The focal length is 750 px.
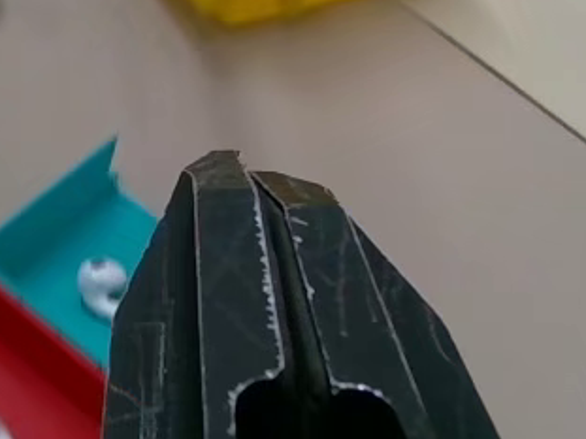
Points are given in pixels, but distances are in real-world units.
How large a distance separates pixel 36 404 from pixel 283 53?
0.207m

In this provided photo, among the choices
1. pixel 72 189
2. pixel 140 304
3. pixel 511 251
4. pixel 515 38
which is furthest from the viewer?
pixel 515 38

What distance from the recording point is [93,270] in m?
0.255

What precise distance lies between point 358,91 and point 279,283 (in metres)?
0.302

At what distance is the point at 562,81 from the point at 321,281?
1.222 ft

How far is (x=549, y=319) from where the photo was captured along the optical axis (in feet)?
1.012

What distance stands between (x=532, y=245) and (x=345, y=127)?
9.3 cm

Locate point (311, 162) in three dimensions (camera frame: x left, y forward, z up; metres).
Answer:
(-0.008, 0.326, 0.025)

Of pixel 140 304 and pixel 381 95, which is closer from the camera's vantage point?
pixel 140 304

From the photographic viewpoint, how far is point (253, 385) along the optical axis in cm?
6.0

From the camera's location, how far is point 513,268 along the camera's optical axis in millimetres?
321

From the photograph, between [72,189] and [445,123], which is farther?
[445,123]

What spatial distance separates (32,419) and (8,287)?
0.136 feet

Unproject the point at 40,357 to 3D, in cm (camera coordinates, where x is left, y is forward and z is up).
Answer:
(7.7, 22.7, -4.2)

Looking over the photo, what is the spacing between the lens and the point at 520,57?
411mm

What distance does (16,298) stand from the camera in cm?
21.9

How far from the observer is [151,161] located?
0.304 metres

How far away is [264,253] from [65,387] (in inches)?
7.06

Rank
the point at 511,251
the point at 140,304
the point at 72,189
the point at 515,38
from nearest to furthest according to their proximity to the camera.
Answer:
1. the point at 140,304
2. the point at 72,189
3. the point at 511,251
4. the point at 515,38

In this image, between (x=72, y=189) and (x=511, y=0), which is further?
(x=511, y=0)

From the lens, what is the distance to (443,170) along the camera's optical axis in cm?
34.6

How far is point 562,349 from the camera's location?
0.990ft

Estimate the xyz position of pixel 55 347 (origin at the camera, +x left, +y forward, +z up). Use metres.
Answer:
(0.070, 0.218, -0.038)
